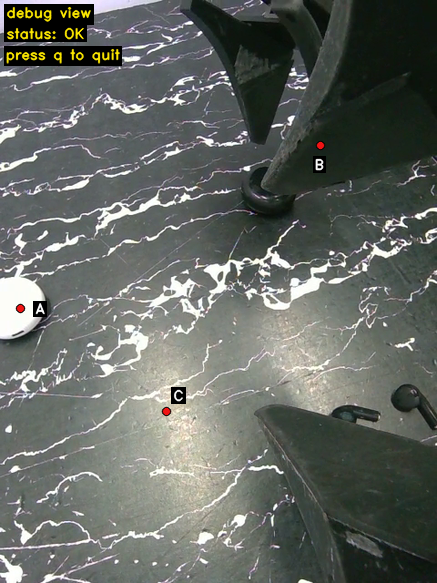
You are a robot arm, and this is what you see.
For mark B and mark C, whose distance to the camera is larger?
mark C

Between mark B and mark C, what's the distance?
19.5 centimetres

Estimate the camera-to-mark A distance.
26.7 centimetres

